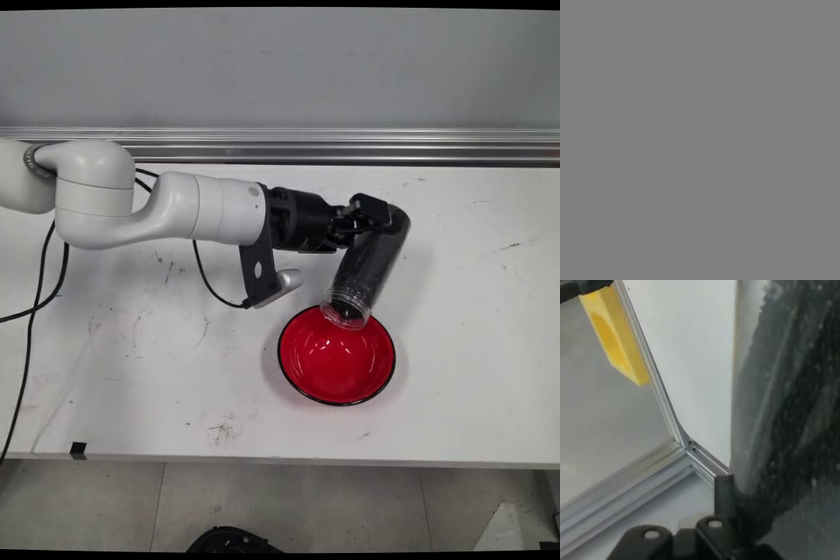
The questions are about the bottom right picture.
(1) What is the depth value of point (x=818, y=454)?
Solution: 13.4 cm
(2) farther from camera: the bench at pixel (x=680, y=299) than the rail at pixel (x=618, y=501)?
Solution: no
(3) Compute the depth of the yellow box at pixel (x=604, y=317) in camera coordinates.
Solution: 88.0 cm
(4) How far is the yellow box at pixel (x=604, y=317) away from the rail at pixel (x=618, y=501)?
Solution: 31.2 cm
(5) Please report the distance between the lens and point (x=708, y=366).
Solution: 58.4 cm
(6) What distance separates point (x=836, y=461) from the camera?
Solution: 13.3 cm
